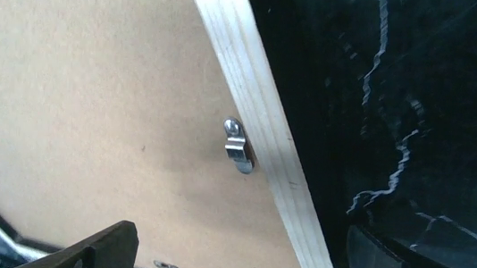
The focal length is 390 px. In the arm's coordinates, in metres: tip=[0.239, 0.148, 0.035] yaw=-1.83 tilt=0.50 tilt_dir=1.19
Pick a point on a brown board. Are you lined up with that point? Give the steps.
Brown board: pixel (52, 78)
Spot straight below the gripper: (258, 203)
Gap right in the picture ≈ -0.103 m
Gap up in the picture ≈ 0.030 m
Picture right, in the arm's axes = (cos(yaw), sin(yaw)) = (cos(-1.83), sin(-1.83)) = (-0.256, -0.967)
Picture up, in the arm's axes = (-sin(yaw), cos(yaw)) = (0.967, -0.256)
Move = gap right · picture right + gap up · picture up = -0.103 · (-0.256, -0.967) + 0.030 · (0.967, -0.256) = (0.055, 0.092) m
Target = tip + move = (0.239, 0.148) + (0.055, 0.092) = (0.294, 0.240) m
Length of the move = √(0.055² + 0.092²) = 0.107 m
Lined up (within 0.02 m)? 0.107 ≥ 0.02, so no
